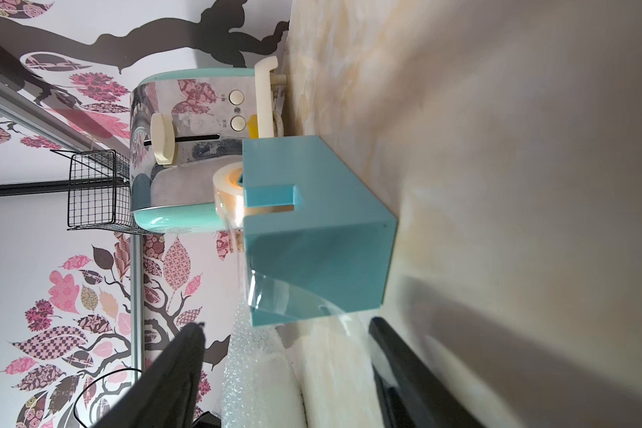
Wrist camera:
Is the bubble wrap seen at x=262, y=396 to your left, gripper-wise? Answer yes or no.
Yes.
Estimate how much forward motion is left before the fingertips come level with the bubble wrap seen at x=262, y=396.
~12.5cm.
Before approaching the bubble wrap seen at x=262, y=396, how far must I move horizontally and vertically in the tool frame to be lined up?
Left 3.2cm, then down 28.5cm.
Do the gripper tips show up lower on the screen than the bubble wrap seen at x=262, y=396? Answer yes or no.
No.
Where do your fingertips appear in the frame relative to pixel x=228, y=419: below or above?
Above.
